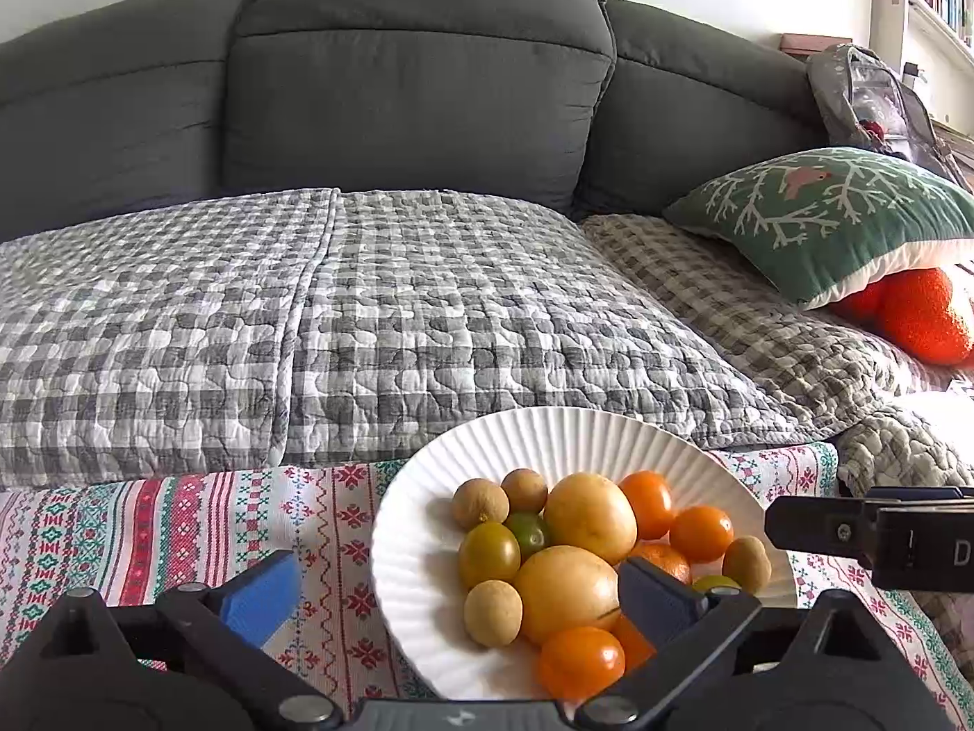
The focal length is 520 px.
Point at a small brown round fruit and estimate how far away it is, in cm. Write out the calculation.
Position in the image: (492, 605)
Endpoints: (463, 613), (522, 613)
Span in the image = 522 - 463 = 59 px
True span ≈ 2.4 cm
Depth = focal length * true span / span in the image = 520 * 2.4 / 59 = 21.2 cm
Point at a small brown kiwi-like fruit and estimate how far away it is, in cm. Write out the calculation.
Position in the image: (476, 502)
Endpoints: (451, 508), (506, 496)
Span in the image = sqrt((506 - 451)^2 + (508 - 496)^2) = 56 px
True span ≈ 2.7 cm
Depth = focal length * true span / span in the image = 520 * 2.7 / 56 = 25.1 cm
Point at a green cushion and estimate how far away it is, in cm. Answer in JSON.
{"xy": [824, 222], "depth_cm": 38.5}
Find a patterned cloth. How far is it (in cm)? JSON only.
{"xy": [64, 539], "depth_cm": 23.4}
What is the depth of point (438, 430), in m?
0.31
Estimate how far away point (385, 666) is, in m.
0.21
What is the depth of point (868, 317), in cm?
43.0
